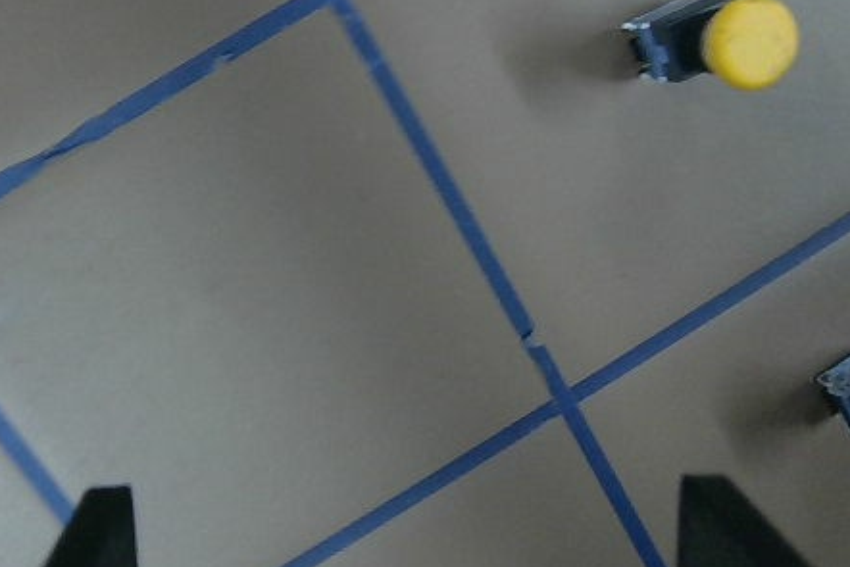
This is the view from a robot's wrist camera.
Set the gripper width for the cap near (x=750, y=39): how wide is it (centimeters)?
4.1
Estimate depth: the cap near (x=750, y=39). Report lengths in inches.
15.6
